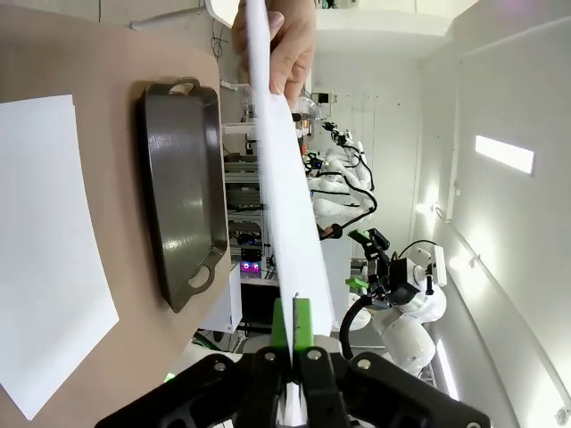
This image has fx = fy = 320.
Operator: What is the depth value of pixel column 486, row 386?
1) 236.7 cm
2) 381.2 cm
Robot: 1
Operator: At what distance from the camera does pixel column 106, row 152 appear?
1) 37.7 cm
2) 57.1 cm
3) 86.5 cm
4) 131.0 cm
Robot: 1
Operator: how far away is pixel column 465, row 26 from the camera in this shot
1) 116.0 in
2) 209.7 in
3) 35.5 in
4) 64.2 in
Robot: 1
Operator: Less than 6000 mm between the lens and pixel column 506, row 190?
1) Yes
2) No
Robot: 1
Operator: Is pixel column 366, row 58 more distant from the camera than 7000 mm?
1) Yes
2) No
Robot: 2
